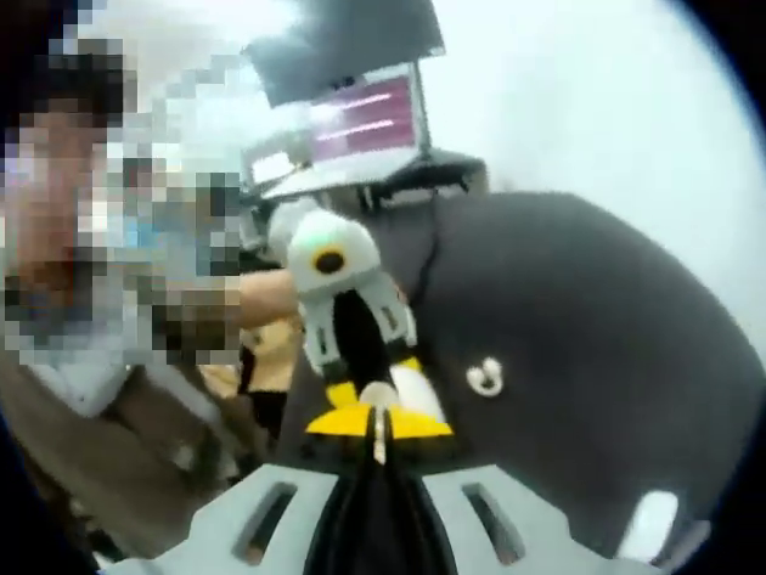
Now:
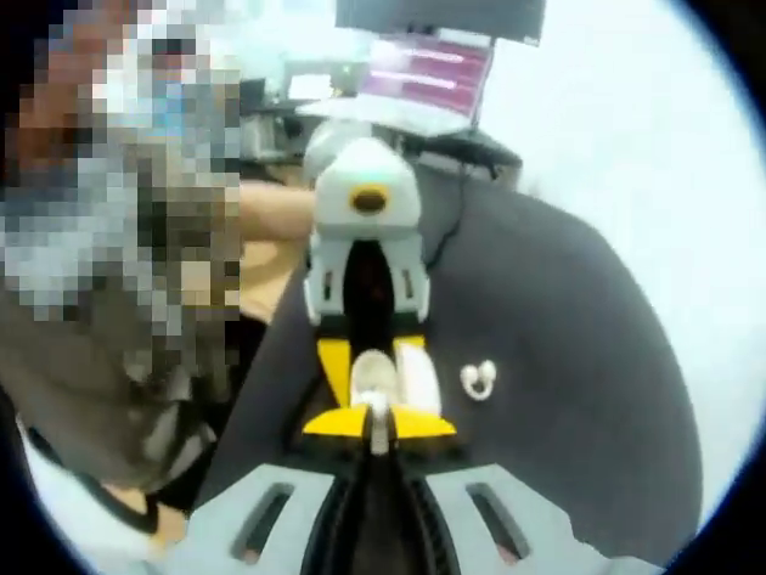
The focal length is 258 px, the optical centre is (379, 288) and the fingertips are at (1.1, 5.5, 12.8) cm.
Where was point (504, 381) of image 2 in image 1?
[514, 372]
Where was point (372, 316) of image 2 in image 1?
[368, 354]
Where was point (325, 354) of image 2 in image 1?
[334, 397]
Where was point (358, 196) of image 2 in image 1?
[318, 261]
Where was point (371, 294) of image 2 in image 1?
[363, 336]
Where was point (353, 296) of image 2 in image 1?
[346, 342]
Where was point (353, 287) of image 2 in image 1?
[345, 335]
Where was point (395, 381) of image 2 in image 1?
[397, 402]
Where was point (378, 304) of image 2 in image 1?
[371, 342]
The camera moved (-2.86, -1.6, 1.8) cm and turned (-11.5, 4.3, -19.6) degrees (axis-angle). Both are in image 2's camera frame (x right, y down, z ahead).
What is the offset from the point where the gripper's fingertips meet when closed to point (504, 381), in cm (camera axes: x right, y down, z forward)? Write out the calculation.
Match in image 1: (514, 372)
Lens distortion: too large to triangulate
Depth ≈ 19.0 cm
Right of the camera ≈ 10.6 cm
Down from the camera ≈ 7.9 cm
From the fingertips = (right, down, depth) - fingertips = (10.6, 7.9, 19.0) - (1.1, 5.5, 12.8) = (9.5, 2.4, 6.2) cm
Would closing now pinch that exact spot? no
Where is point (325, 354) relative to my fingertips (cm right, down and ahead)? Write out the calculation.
Match in image 1: (334, 397)
Lens distortion: too large to triangulate
Depth ≈ 16.0 cm
Right of the camera ≈ -3.5 cm
Down from the camera ≈ 4.3 cm
From the fingertips = (right, down, depth) - fingertips = (-3.5, 4.3, 16.0) - (1.1, 5.5, 12.8) = (-4.6, -1.2, 3.2) cm
Would closing now pinch that exact spot? no
